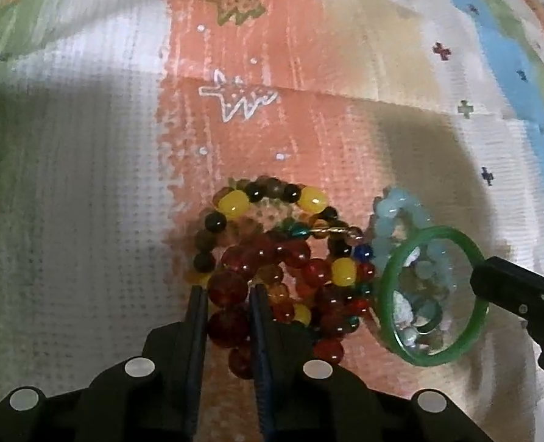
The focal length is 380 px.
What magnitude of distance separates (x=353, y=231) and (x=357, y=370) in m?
0.070

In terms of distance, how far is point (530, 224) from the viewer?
0.258 meters

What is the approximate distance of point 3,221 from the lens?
0.428ft

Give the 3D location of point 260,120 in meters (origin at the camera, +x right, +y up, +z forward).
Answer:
(-0.005, 0.053, 0.192)

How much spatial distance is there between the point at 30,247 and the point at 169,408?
0.349 ft

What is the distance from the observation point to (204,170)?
0.172 m

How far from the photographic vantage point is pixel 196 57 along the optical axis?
18.8 centimetres

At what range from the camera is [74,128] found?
0.154 meters

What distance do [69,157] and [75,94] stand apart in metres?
0.035

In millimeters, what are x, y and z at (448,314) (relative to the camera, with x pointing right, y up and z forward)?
(105, -55, 200)

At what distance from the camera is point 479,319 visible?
17.2cm

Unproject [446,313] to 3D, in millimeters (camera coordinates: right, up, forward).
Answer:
(104, -54, 199)

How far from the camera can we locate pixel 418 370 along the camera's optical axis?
7.16 inches

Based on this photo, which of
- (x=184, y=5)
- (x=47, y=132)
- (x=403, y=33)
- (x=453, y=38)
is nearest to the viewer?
(x=47, y=132)

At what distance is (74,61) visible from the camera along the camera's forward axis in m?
0.156

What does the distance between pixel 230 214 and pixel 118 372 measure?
0.104 metres

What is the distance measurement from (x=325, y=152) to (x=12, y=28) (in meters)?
0.192

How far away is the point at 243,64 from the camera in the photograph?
0.200m

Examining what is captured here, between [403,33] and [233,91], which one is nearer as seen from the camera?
[233,91]

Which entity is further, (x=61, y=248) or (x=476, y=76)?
(x=476, y=76)

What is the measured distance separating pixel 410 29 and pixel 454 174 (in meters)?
0.134

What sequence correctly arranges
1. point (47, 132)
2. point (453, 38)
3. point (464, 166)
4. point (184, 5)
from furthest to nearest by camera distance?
point (453, 38)
point (464, 166)
point (184, 5)
point (47, 132)

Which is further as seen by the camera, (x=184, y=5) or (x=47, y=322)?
(x=184, y=5)
